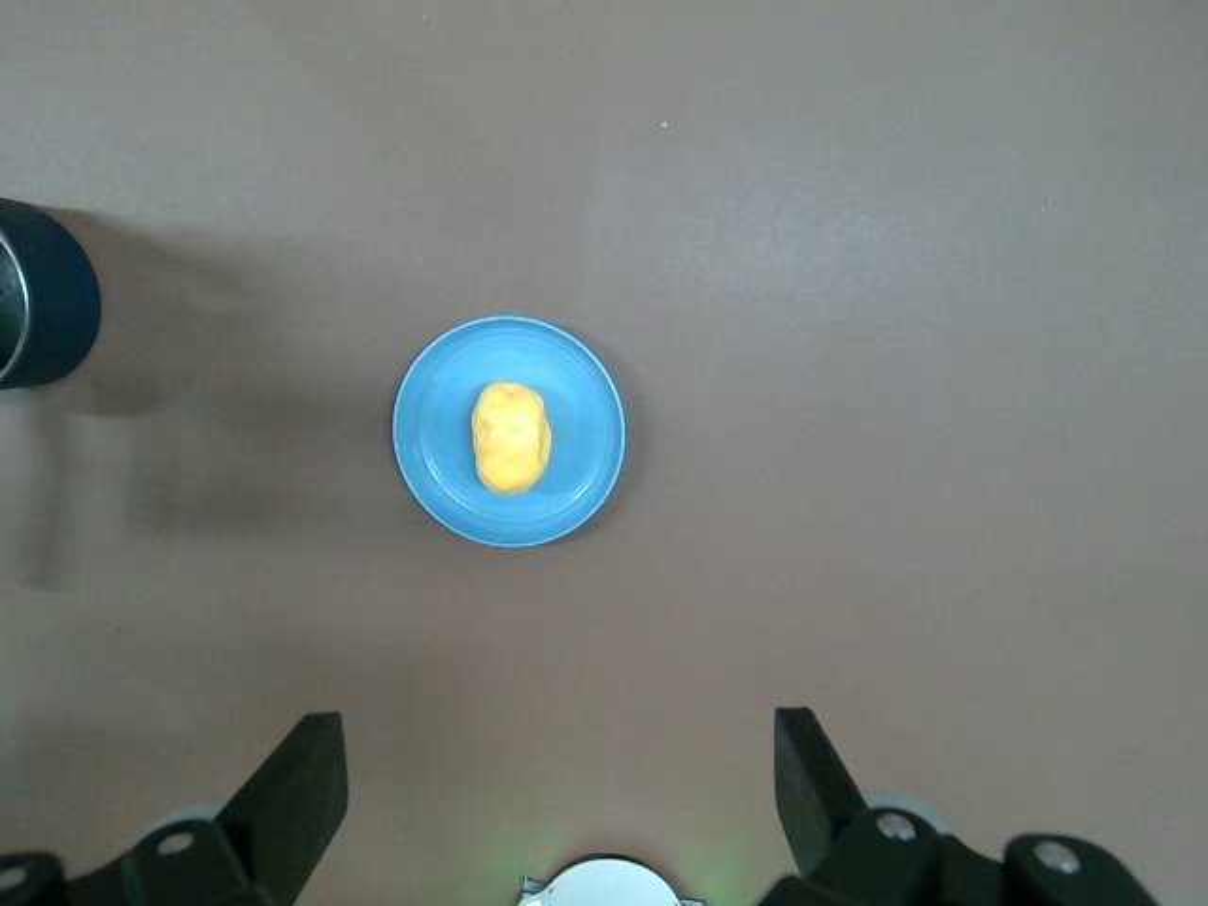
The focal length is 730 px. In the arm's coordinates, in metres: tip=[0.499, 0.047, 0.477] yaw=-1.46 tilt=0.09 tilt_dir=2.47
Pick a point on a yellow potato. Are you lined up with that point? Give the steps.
Yellow potato: pixel (514, 438)
Spot straight below the gripper: (626, 427)
Offset right in the picture ≈ -0.089 m
Offset up in the picture ≈ -0.003 m
Picture right, in the arm's axes = (cos(yaw), sin(yaw)) = (cos(-1.46), sin(-1.46)) = (0.111, -0.994)
Picture up, in the arm's axes = (-sin(yaw), cos(yaw)) = (0.994, 0.111)
Move = offset right * picture right + offset up * picture up = -0.089 * (0.111, -0.994) + (-0.003) * (0.994, 0.111) = (-0.013, 0.088) m
New position = tip + move = (0.499, 0.047) + (-0.013, 0.088) = (0.486, 0.135) m
Distance to move = sqrt((-0.013)^2 + 0.088^2) = 0.089 m
Lined up (within 0.02 m)? 0.089 >= 0.02, so no
